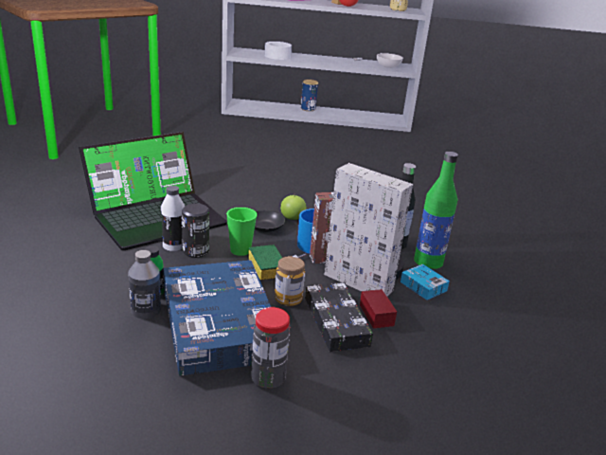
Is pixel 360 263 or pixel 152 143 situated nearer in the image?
pixel 360 263

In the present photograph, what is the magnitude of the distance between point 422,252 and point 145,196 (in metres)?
0.788

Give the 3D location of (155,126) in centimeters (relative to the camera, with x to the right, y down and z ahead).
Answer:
(-53.4, -36.6, 214.2)

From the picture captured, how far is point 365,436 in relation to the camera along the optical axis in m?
1.016

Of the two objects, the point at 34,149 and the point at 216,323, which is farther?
the point at 34,149

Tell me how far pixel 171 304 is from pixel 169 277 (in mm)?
101

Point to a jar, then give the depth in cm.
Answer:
[270, 348], 104.5 cm

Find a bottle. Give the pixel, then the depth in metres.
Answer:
[144, 286], 1.209 metres

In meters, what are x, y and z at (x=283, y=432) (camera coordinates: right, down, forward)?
(-0.033, 0.350, 1.009)

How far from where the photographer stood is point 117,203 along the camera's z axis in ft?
5.370

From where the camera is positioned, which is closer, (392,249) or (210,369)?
(210,369)

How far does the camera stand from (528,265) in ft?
5.158

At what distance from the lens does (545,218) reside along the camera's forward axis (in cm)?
183.7

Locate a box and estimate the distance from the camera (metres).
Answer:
(213,314), 1.190 metres

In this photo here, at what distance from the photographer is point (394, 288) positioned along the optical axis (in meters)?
1.425

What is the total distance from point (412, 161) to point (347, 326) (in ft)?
3.585

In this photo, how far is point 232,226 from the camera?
4.778 feet

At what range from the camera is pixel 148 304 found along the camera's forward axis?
1.233 metres

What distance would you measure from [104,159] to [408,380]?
1001 mm

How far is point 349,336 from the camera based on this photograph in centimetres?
119.5
